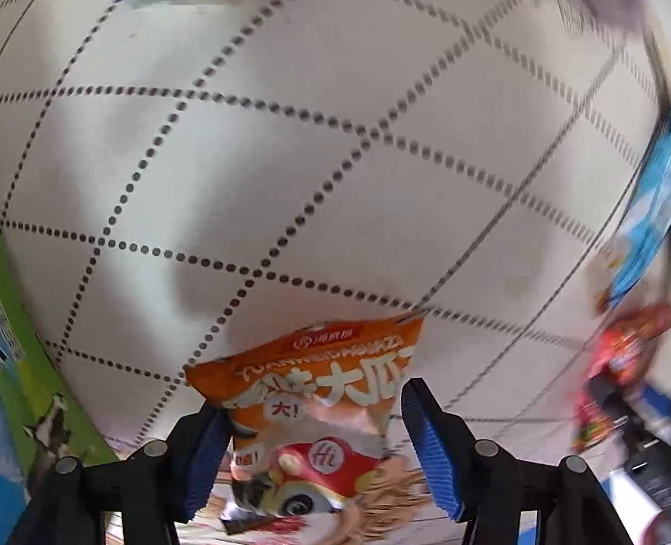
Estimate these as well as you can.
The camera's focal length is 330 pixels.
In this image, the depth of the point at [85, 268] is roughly eight centimetres.
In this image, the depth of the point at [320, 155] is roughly eight centimetres.
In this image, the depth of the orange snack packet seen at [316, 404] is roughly nine centimetres.
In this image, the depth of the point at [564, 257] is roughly ten centimetres.
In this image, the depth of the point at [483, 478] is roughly six centimetres.
